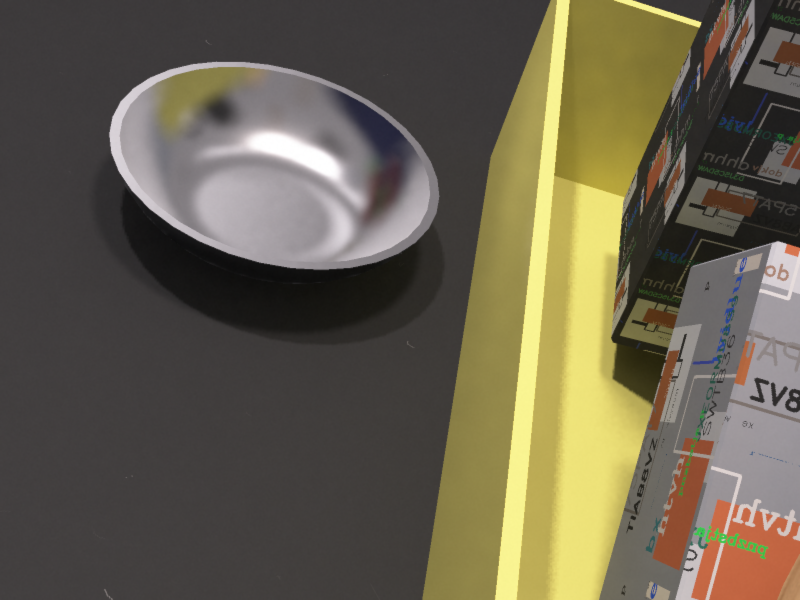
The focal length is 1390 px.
Relative to the camera, the surface at (x=576, y=210) sits at a depth of 19.4 inches.
Relative to the camera, the bowl at (x=272, y=171) sits at a depth of 18.1 inches.
The camera sees the surface at (x=169, y=24) at a depth of 20.3 inches.
The depth of the surface at (x=195, y=252) is 15.7 inches.
The real-world distance between the bowl at (x=272, y=171) and the surface at (x=169, y=24) is approximately 3.7 inches.
distance from the surface at (x=628, y=207) to the surface at (x=195, y=252) is roughly 5.5 inches
From the viewpoint of this photo, the surface at (x=540, y=311) is 12.9 inches away.
The distance between the lens and the surface at (x=75, y=158) is 17.4 inches.
